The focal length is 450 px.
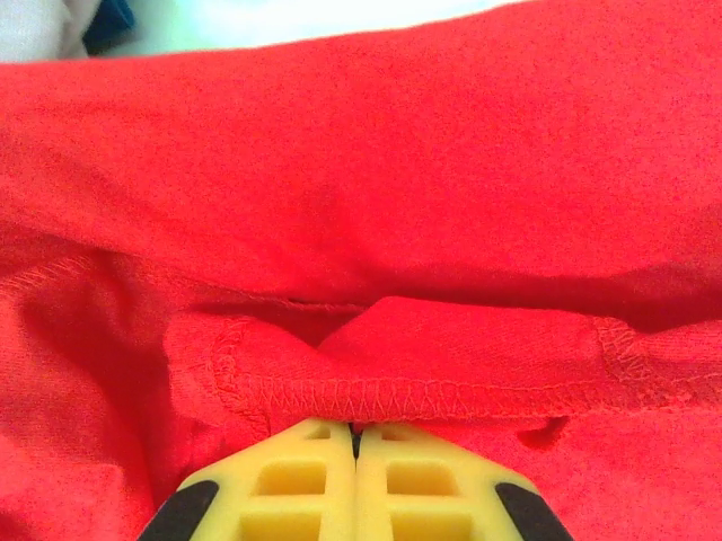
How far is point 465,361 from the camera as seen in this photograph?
89 millimetres

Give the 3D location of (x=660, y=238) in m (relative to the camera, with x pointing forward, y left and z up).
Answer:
(0.099, -0.069, 0.008)

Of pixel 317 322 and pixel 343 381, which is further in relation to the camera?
pixel 317 322

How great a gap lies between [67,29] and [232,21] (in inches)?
1.68

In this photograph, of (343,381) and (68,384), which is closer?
(343,381)

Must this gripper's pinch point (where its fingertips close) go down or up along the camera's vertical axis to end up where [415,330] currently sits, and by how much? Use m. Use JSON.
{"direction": "up", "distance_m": 0.022}

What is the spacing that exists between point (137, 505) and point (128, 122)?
9.2 cm

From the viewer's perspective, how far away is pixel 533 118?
0.094 m

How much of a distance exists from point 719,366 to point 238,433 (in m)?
0.101

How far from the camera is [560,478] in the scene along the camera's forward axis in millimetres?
105

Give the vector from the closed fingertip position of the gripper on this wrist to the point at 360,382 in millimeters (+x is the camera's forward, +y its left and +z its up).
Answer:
(-9, -1, 14)

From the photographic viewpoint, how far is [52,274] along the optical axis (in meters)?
0.108

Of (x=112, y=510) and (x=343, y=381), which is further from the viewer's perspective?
(x=112, y=510)

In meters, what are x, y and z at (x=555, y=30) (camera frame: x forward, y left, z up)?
(0.091, -0.042, 0.050)

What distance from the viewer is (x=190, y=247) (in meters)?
0.105

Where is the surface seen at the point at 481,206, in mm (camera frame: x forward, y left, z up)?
(99, -29, 15)

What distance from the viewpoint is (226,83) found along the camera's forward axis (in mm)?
94

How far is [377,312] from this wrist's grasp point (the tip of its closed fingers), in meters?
0.027

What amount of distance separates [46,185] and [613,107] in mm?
126

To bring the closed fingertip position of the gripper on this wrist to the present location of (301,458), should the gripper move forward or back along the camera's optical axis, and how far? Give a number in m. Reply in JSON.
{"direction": "back", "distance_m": 0.022}

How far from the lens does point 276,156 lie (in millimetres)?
97

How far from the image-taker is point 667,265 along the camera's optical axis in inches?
3.95

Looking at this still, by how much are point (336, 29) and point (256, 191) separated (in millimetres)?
55

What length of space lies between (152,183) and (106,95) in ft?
0.067

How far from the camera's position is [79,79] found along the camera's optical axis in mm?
94
